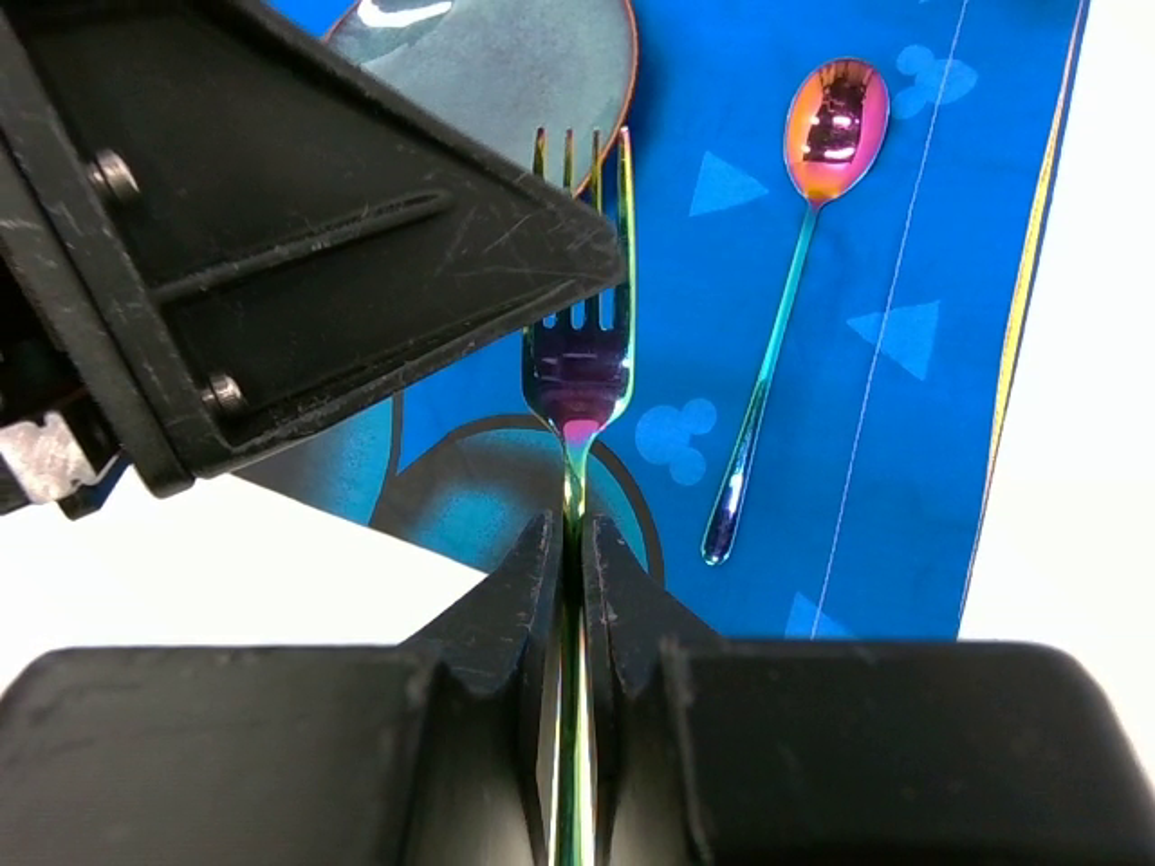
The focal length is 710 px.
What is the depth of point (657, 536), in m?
0.278
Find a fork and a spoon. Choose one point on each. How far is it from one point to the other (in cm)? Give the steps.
Fork: pixel (580, 350), depth ≈ 14.8 cm
Spoon: pixel (840, 109), depth ≈ 27.6 cm
Gap in the image plane ≈ 15.0 cm
Depth gap = 27.6 - 14.8 = 12.8 cm
Straight-line distance = √(gap in the image plane² + depth gap²) = √(15.0² + 12.8²) = 19.7 cm
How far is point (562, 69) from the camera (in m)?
0.352
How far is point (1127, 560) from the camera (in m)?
0.222
